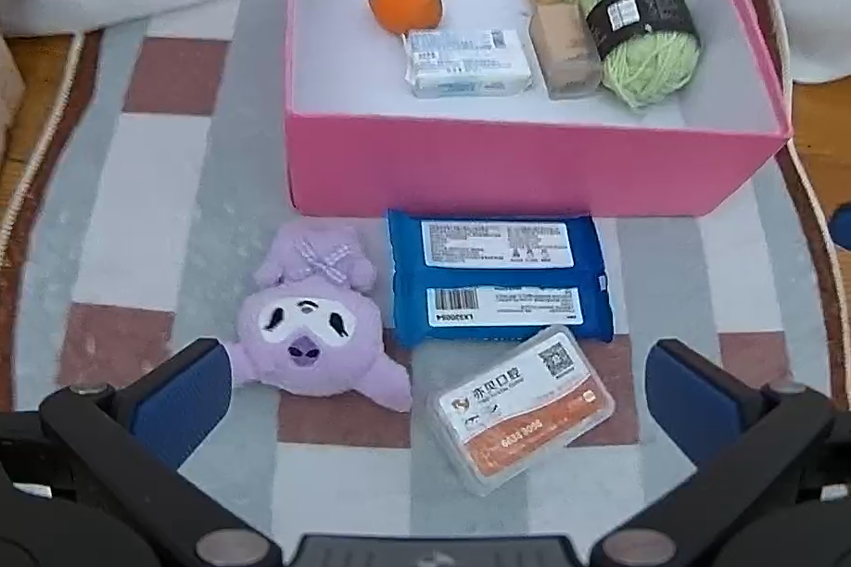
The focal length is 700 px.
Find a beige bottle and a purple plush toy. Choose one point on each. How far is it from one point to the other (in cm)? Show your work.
Beige bottle: pixel (565, 51), depth ≈ 46.1 cm
Purple plush toy: pixel (309, 335), depth ≈ 34.0 cm
Gap across the image ≈ 22.7 cm
Depth gap = 46.1 - 34.0 = 12.1 cm
Distance = sqrt(gap across the image^2 + depth gap^2) = sqrt(22.7^2 + 12.1^2) = 25.7 cm
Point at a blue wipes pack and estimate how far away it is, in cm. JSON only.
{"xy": [468, 277], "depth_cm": 38.9}
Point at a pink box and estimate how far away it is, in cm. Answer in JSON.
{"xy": [365, 147], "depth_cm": 34.9}
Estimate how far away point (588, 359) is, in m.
0.394
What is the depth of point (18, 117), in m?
0.423
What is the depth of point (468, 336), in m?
0.377
